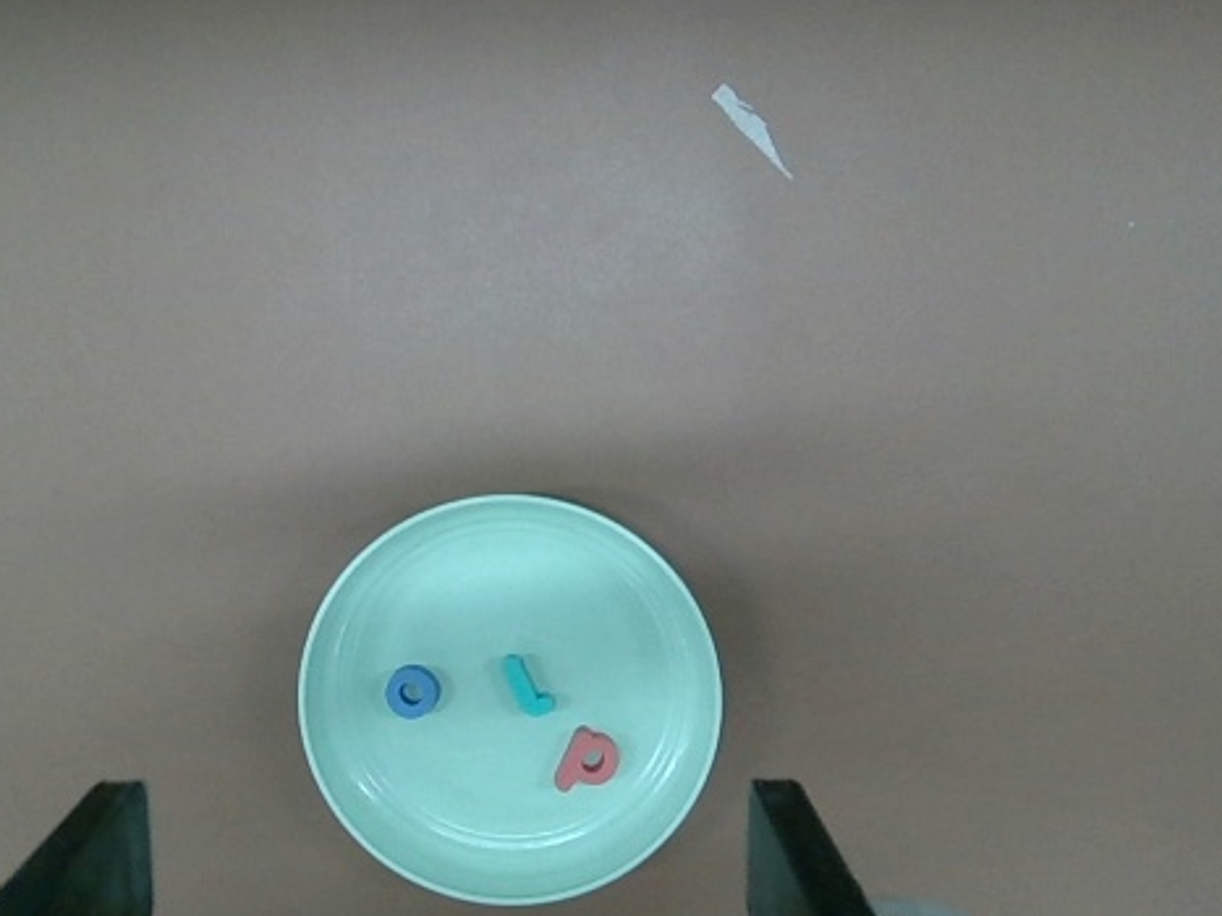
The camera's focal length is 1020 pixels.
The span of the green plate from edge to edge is 7.7 in.
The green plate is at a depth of 19.3 in.
